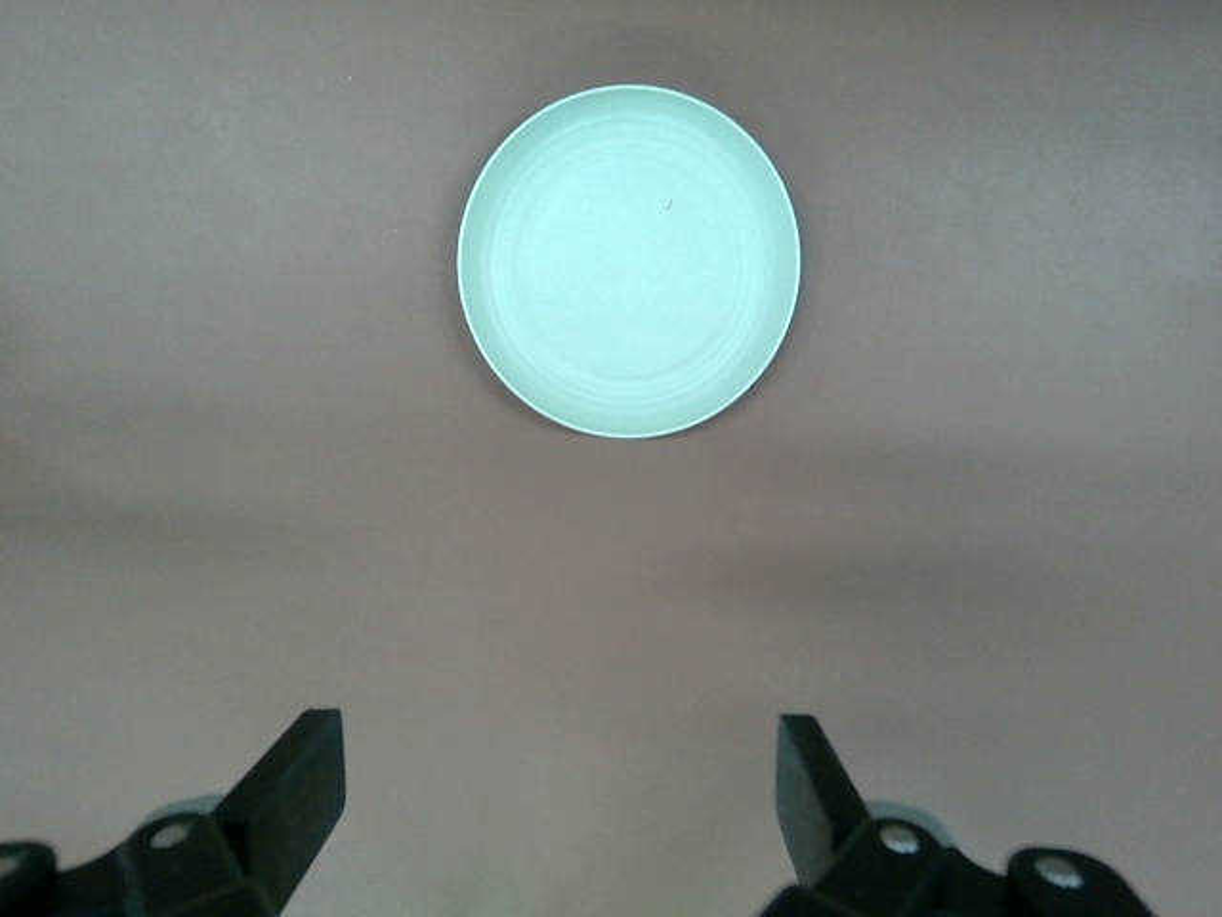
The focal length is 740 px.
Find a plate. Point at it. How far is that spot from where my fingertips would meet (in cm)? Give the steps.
Where the fingertips would meet: pixel (567, 730), depth ~ 16.4 cm
Plate: pixel (631, 266), depth ~ 50.6 cm
Forward = object depth - fingertip depth = 50.6 - 16.4 = 34.2 cm
Right of the fingertips ~ 2.1 cm
Down from the fingertips ~ -19.3 cm
Distance = sqrt(forward**2 + right**2 + down**2) = sqrt(34.2**2 + 2.1**2 + (-19.3)**2) = 39.3 cm
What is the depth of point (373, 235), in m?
0.50
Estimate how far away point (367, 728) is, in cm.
59.2
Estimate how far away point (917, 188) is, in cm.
49.7
